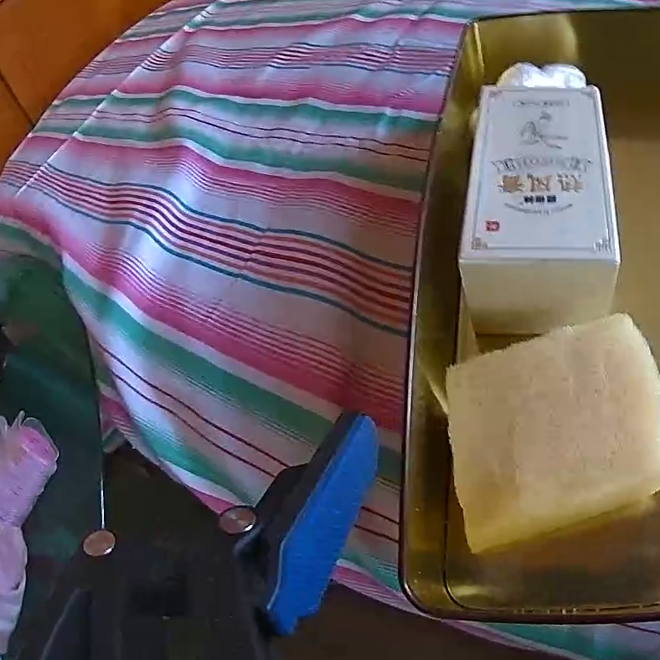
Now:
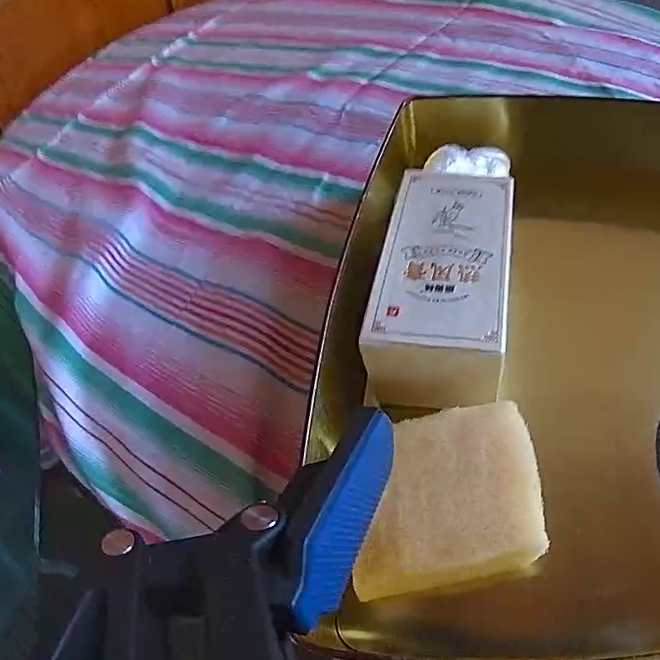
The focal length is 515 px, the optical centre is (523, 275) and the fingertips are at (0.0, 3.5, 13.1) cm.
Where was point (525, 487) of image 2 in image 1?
[649, 407]
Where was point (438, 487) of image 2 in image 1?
[555, 414]
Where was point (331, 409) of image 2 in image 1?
[427, 340]
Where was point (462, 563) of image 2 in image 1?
[587, 497]
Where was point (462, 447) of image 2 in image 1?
[578, 367]
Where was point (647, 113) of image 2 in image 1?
out of view
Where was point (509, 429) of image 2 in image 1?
[627, 344]
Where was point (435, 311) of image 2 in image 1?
[538, 222]
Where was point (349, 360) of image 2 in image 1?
[444, 286]
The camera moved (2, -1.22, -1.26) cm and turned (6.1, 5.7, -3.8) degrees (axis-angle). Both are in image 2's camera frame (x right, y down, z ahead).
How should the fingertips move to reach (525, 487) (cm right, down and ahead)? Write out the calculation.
Match in image 1: (649, 407)
Lens distortion: too large to triangulate
Depth ~ 15.5 cm
Right of the camera ~ 0.1 cm
Down from the camera ~ 6.8 cm
Offset = (right, down, depth) - fingertips = (0.1, 6.8, 15.5) - (0.0, 3.5, 13.1) = (0.1, 3.3, 2.4) cm
Between the fingers? no
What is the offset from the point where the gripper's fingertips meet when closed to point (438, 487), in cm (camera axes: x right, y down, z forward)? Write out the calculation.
Match in image 1: (555, 414)
Lens distortion: too large to triangulate
Depth ~ 15.3 cm
Right of the camera ~ -2.7 cm
Down from the camera ~ 6.8 cm
Offset = (right, down, depth) - fingertips = (-2.7, 6.8, 15.3) - (0.0, 3.5, 13.1) = (-2.7, 3.3, 2.2) cm
Between the fingers? no
